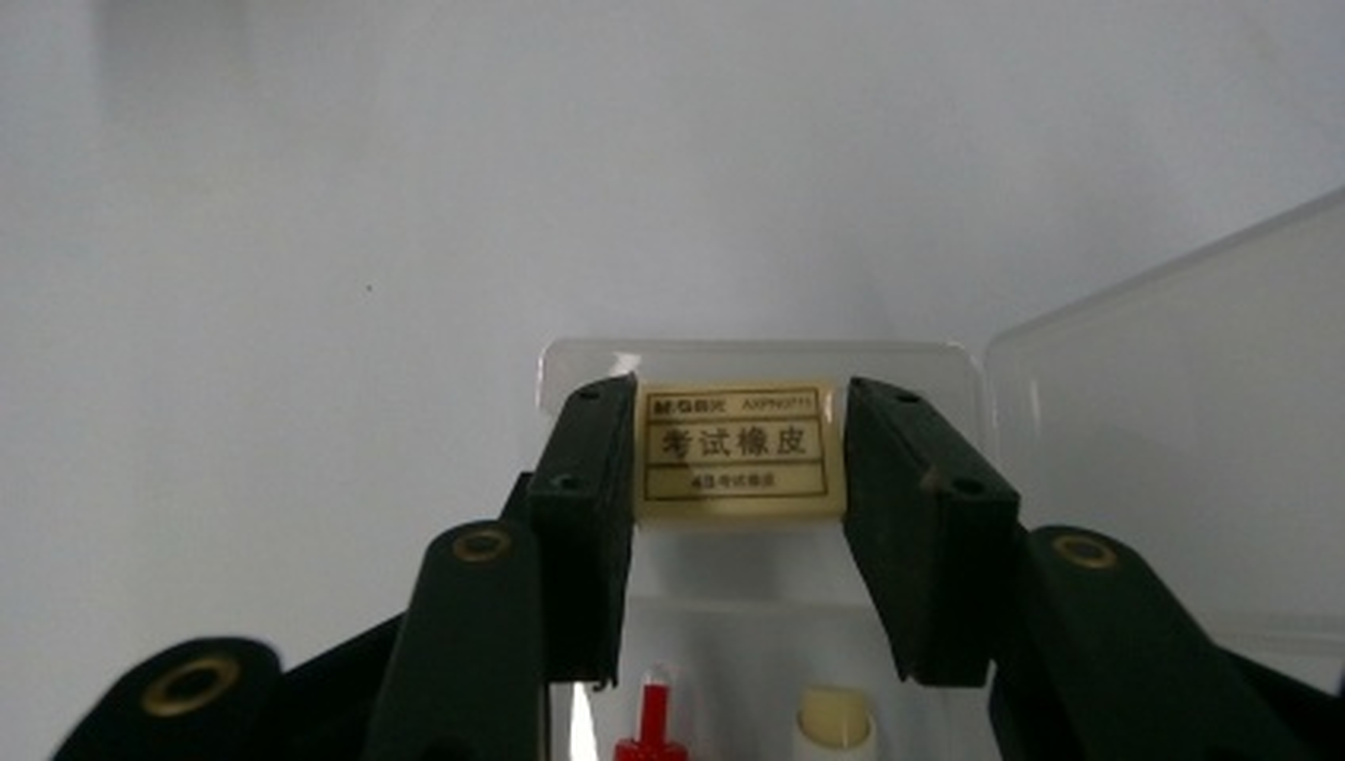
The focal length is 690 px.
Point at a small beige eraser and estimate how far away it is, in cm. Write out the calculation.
Pixel: (740, 464)
Opposite edges: (737, 386), (741, 522)
Apparent size = sqrt((741 - 737)^2 + (522 - 386)^2) = 136 px
True size ≈ 1.8 cm
Distance from the camera = focal length * true size / apparent size = 690 * 1.8 / 136 = 9.1 cm
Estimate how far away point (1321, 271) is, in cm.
13.1
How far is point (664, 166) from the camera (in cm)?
15.2
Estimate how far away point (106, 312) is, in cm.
15.5
